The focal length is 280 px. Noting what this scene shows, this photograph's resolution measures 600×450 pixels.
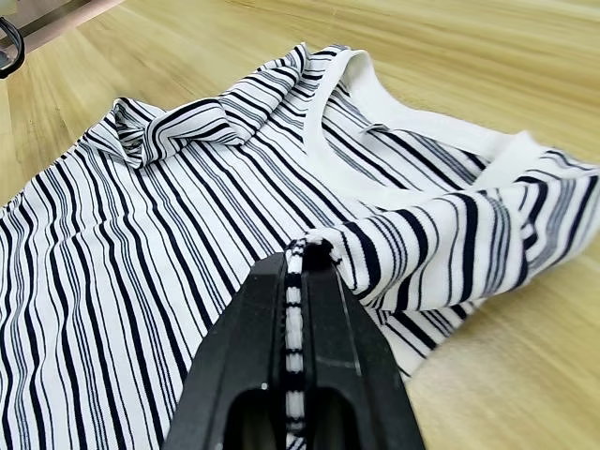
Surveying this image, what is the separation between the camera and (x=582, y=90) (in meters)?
0.171

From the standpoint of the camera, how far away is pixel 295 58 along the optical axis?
9.11 inches

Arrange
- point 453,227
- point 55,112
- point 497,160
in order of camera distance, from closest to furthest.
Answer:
1. point 453,227
2. point 497,160
3. point 55,112

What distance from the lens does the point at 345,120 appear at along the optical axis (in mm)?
199

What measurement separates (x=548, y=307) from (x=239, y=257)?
14.7 centimetres

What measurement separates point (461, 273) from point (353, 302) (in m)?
0.061

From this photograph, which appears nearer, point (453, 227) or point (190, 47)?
point (453, 227)

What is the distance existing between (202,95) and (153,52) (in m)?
0.167

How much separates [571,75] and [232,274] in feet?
0.818

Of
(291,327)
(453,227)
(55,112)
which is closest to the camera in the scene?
(291,327)

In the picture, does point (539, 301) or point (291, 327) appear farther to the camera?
point (539, 301)

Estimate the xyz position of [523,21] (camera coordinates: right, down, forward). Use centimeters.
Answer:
(17.9, -17.6, 22.2)

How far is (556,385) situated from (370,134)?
15.3 cm

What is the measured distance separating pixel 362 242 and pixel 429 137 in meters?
0.116

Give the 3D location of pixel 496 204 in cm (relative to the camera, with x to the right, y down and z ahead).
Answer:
(7.1, -1.3, 10.3)

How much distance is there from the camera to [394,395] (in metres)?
0.054

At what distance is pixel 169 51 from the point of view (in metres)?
0.358

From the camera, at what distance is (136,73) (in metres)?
0.346

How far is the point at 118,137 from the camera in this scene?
22.1 cm

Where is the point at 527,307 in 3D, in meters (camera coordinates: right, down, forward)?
(0.095, 0.027, 0.118)

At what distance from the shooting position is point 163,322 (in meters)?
0.153

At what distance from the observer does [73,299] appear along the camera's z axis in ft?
0.567

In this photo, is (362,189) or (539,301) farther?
(362,189)
